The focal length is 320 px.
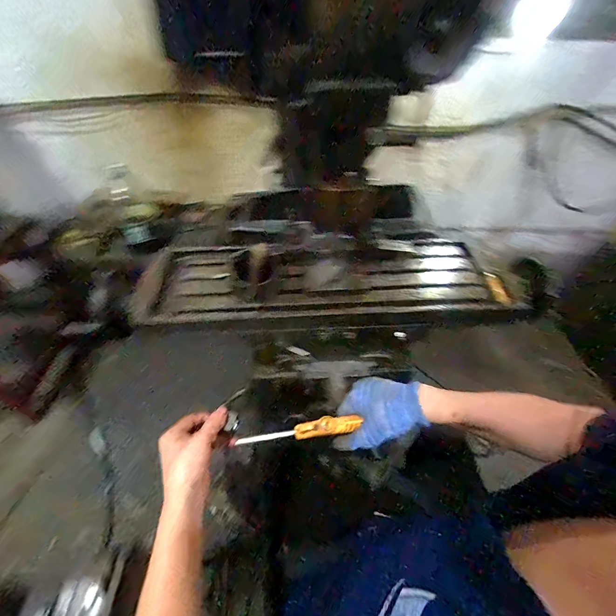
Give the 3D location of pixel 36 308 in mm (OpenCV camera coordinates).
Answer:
(-1207, 3, 1406)

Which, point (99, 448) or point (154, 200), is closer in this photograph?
point (99, 448)

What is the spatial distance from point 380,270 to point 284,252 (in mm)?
228

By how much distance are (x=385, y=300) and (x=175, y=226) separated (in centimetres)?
127.7

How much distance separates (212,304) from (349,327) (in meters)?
0.301

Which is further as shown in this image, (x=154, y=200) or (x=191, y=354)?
(x=154, y=200)

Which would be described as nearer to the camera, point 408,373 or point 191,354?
point 408,373

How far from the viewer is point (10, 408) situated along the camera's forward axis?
1.304 metres

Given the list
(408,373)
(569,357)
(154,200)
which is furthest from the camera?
(154,200)

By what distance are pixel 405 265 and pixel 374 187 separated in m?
0.208

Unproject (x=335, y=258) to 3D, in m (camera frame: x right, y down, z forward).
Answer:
(0.063, -0.113, 0.720)

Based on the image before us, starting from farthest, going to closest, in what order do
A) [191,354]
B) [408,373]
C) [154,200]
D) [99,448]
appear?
[154,200] > [99,448] > [191,354] > [408,373]

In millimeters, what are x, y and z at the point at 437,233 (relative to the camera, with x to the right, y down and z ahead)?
(334, -192, 817)

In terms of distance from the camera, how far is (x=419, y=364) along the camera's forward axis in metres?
0.726

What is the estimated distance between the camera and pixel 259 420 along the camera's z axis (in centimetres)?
73.9

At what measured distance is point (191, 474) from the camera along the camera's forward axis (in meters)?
0.358

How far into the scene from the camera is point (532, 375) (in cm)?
64.1

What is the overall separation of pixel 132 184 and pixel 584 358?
1.732m

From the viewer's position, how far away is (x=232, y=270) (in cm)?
69.3

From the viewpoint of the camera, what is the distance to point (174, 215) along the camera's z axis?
1.556 m

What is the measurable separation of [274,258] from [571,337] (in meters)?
0.597

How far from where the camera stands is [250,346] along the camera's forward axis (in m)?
0.752

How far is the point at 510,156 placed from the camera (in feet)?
2.476
